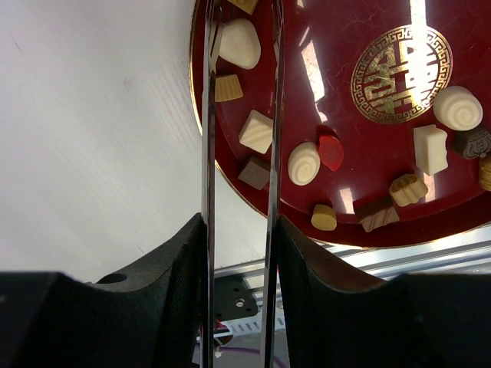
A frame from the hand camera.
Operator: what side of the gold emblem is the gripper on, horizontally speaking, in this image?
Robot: left
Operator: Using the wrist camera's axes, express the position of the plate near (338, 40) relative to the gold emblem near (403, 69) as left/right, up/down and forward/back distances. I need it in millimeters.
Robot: left 49 millimeters, up 17 millimeters and back 7 millimeters
